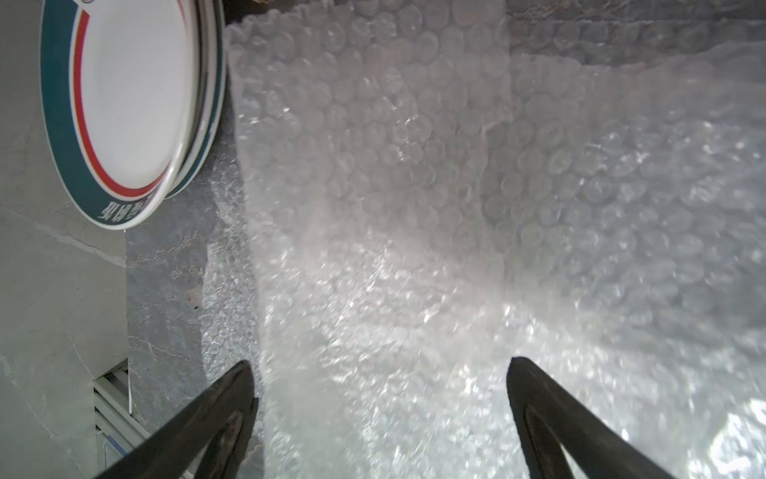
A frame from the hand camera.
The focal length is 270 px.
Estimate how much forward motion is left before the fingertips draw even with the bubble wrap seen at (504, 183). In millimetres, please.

60

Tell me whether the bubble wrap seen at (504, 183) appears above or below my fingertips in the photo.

Above.

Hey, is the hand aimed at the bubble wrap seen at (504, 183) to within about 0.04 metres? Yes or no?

No.

